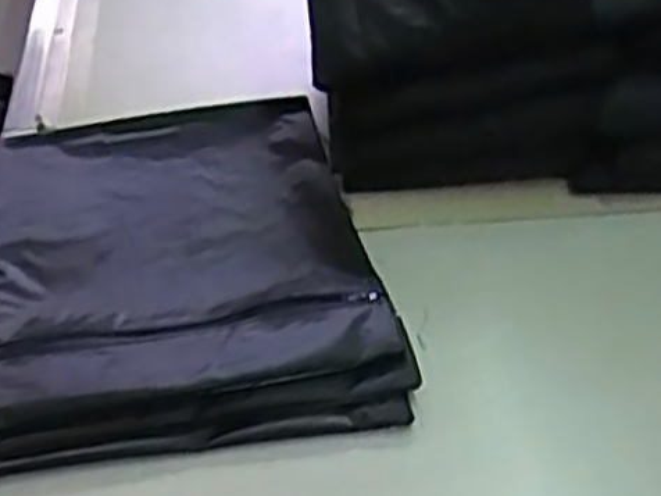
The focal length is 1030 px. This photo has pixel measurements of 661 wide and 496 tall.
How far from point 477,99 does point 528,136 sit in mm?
50

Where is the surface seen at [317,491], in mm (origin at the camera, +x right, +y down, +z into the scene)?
(-8, 141, 598)

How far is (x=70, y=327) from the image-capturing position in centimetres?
67.3

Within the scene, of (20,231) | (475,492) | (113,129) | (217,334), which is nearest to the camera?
(475,492)

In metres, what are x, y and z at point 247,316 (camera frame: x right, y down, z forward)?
(-0.055, 0.045, 0.680)

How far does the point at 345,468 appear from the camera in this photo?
0.609m

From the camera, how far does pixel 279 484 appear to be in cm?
60.0

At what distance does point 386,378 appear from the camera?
64.4cm

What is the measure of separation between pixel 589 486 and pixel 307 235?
280 millimetres

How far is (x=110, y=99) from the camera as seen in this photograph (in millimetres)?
989

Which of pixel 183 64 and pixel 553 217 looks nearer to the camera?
pixel 553 217

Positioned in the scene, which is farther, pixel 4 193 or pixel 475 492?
pixel 4 193

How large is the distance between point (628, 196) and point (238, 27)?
0.440 meters

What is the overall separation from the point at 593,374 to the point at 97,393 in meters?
0.309

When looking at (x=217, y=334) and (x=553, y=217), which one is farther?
(x=553, y=217)

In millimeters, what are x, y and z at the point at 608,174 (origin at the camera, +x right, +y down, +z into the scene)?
(214, -57, 820)

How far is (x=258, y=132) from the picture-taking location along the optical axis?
0.859m

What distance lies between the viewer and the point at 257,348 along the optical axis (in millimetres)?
654

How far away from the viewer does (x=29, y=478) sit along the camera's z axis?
1.944 ft

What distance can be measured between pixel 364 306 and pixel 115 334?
0.166 m

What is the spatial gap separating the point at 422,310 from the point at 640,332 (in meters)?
0.140

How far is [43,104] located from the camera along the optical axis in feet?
3.153

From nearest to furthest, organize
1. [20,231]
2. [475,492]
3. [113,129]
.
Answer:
[475,492] < [20,231] < [113,129]
